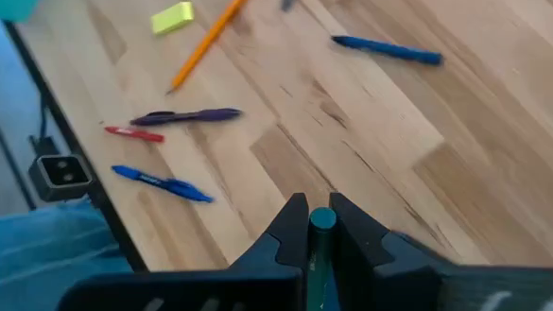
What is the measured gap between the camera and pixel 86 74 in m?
0.386

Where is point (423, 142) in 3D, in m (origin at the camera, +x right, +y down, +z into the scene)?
(0.112, -0.010, 0.228)

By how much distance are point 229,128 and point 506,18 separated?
0.772 feet

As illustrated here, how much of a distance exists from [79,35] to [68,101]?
0.084 m

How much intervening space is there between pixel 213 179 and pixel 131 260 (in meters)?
0.147

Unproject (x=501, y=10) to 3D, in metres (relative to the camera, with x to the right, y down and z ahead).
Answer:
(0.158, -0.102, 0.206)

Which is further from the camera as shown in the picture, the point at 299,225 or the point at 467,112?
the point at 467,112

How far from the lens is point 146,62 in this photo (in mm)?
342

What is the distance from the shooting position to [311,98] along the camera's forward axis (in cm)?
26.2

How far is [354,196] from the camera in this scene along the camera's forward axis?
0.249 metres

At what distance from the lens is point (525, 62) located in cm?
20.2

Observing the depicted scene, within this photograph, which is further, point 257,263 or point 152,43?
point 152,43

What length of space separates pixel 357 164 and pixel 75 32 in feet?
1.275

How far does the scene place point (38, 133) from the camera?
0.426 meters

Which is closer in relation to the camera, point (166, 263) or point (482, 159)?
point (482, 159)

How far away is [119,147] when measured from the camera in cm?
35.9

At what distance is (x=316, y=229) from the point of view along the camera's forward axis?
3.45 inches

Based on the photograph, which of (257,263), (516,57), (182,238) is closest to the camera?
(257,263)

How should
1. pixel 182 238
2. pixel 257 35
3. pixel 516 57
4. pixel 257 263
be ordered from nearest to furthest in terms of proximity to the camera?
pixel 257 263
pixel 516 57
pixel 257 35
pixel 182 238

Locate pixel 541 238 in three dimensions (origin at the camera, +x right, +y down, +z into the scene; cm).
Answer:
(18.0, 5.7, 19.8)

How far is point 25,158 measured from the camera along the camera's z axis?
0.437 m

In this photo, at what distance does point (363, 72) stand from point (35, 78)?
1.447ft

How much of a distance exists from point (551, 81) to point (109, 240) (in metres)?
0.456
